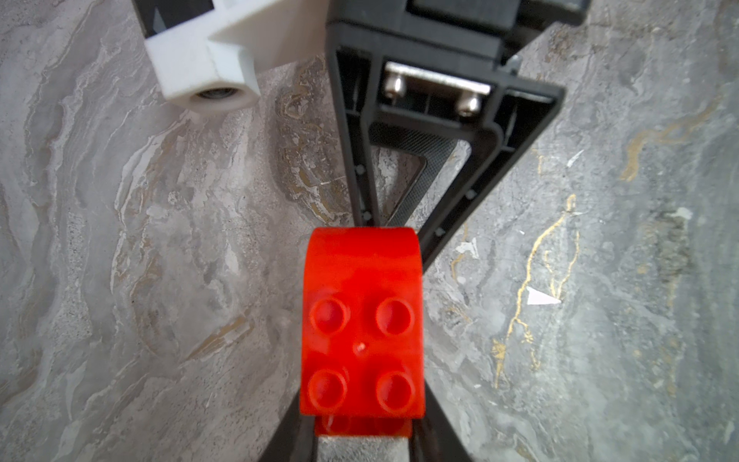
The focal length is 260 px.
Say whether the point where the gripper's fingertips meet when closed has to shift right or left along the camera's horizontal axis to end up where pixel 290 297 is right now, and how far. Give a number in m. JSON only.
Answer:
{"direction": "left", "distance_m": 0.048}

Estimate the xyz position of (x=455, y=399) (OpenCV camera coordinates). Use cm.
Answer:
(5.4, 8.9, 15.2)

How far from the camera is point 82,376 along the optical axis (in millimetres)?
179

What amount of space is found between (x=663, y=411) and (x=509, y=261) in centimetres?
10.6

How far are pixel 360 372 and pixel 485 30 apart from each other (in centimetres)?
9.1

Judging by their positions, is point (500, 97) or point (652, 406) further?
point (652, 406)

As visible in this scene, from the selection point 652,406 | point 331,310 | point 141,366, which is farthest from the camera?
point 141,366

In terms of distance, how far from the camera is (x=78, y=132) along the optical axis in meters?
0.20

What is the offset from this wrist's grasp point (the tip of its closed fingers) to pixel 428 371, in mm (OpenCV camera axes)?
(39, 25, 60)

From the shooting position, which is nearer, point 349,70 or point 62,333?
point 349,70

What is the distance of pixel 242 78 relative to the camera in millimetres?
93

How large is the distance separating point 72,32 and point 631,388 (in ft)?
1.49

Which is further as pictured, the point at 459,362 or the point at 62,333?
the point at 62,333

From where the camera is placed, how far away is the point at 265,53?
0.327 ft

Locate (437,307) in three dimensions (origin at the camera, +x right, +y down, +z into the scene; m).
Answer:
(0.045, 0.041, 0.158)

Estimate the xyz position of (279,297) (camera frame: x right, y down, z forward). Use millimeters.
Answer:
(-55, 37, 170)

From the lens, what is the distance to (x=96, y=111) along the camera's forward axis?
0.20m

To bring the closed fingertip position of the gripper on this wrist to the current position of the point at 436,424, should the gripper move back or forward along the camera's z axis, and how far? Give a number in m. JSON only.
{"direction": "back", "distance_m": 0.027}

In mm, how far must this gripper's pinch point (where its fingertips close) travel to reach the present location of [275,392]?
98

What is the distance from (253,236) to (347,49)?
0.14m

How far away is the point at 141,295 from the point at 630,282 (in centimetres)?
31.0

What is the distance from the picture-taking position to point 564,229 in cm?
15.5

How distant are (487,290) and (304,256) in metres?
0.12

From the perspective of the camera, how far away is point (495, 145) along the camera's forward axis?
7.8cm

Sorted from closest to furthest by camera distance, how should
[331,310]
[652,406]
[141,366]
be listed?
[331,310], [652,406], [141,366]

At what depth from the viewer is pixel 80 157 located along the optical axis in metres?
0.20

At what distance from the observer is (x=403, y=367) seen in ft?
0.22
